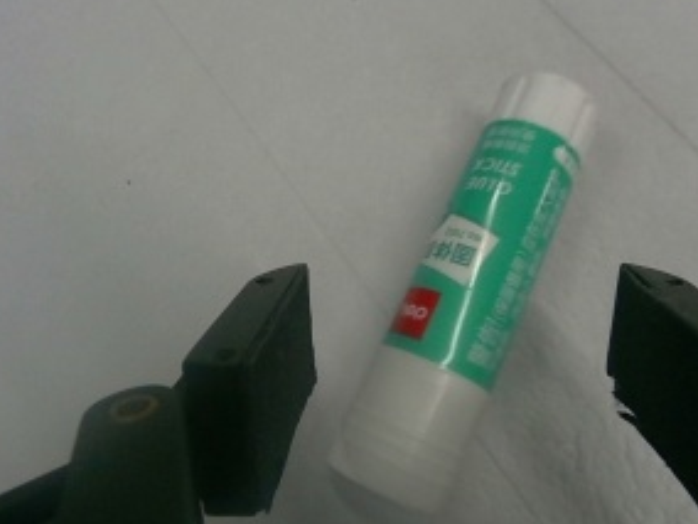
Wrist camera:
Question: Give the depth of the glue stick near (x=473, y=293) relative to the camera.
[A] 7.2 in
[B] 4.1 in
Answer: B

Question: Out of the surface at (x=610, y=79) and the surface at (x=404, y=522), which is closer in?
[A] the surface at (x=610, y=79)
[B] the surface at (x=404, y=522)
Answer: B

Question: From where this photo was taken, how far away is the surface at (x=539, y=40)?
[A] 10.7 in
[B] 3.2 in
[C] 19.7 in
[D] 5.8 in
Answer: D

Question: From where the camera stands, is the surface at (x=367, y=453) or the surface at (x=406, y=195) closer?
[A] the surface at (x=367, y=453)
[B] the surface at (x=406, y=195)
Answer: A

